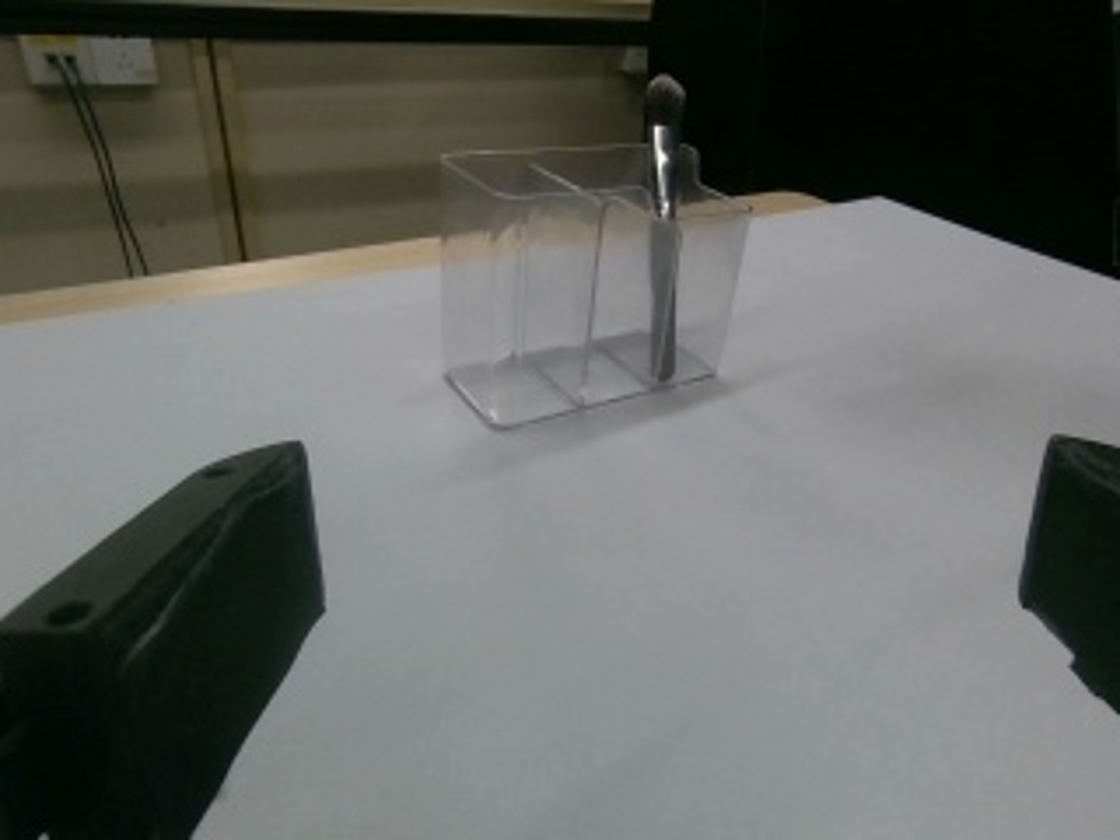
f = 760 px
The organizer at x=561, y=253 is approximately 131 mm in width.
